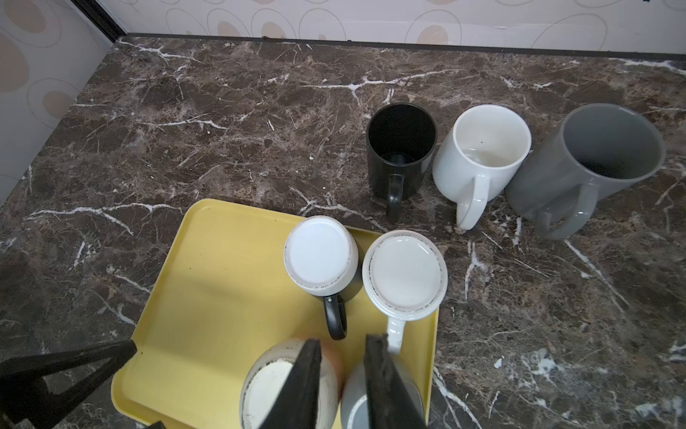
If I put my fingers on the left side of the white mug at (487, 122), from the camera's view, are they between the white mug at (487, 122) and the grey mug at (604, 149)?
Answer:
No
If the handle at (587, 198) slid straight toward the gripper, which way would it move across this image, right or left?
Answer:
Left
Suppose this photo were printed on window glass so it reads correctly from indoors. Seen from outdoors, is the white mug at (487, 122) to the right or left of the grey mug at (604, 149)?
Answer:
Right
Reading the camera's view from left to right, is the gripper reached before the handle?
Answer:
Yes
